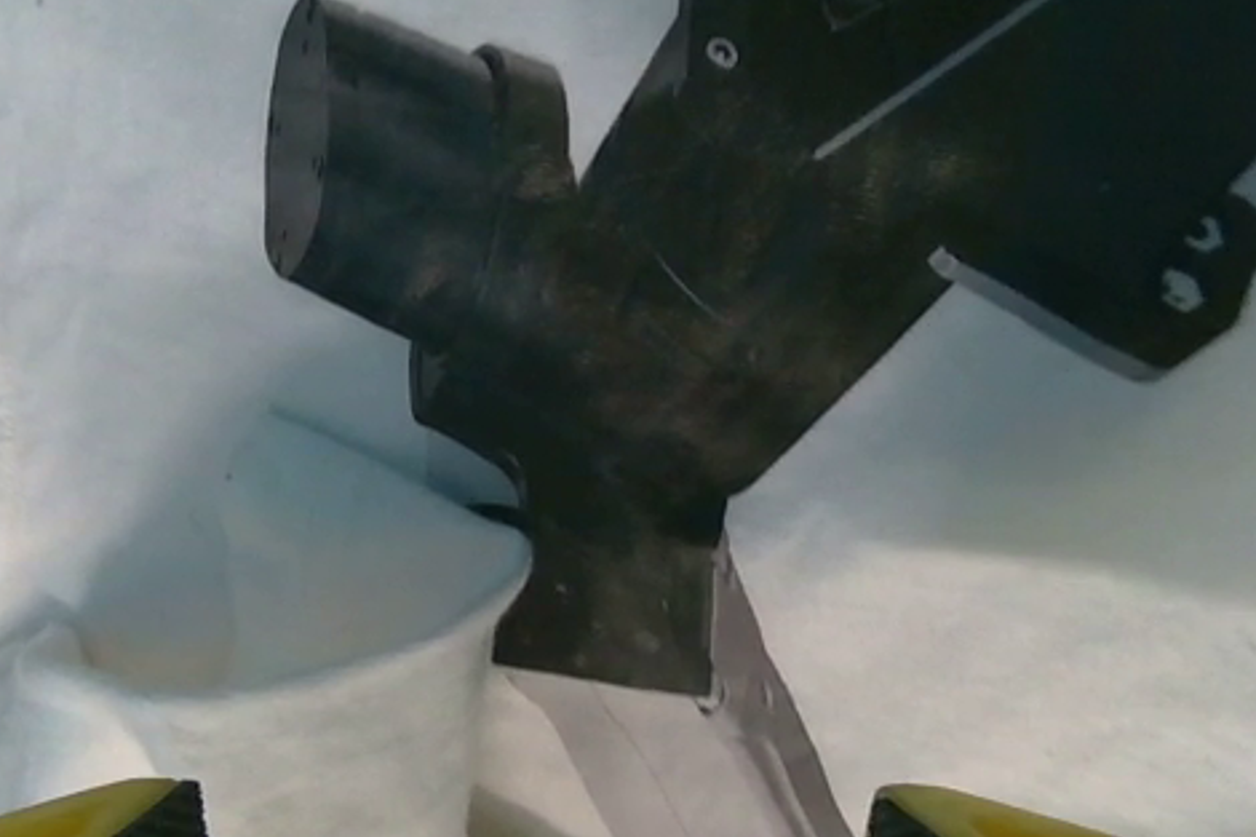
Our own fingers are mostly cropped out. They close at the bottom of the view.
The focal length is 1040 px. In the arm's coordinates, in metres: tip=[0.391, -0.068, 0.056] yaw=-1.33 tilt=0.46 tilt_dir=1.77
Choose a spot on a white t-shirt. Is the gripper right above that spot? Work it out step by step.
White t-shirt: at (94, 520)
Where the gripper would land: (687, 590)
Error right in the picture ≈ -0.110 m
Error up in the picture ≈ -0.019 m (measured in the arm's xy plane; from this camera angle, the point appears above the landing spot)
Picture right, in the arm's axes = (cos(yaw), sin(yaw)) = (cos(-1.33), sin(-1.33)) = (0.238, -0.971)
Picture up, in the arm's axes = (-sin(yaw), cos(yaw)) = (0.971, 0.238)
Move = error right × picture right + error up × picture up = -0.110 × (0.238, -0.971) + (-0.019) × (0.971, 0.238) = (-0.045, 0.102) m
Target = tip + move = (0.391, -0.068) + (-0.045, 0.102) = (0.346, 0.034) m
Length of the move = √((-0.045)² + 0.102²) = 0.111 m
Lined up (within 0.02 m)? 0.111 ≥ 0.02, so no
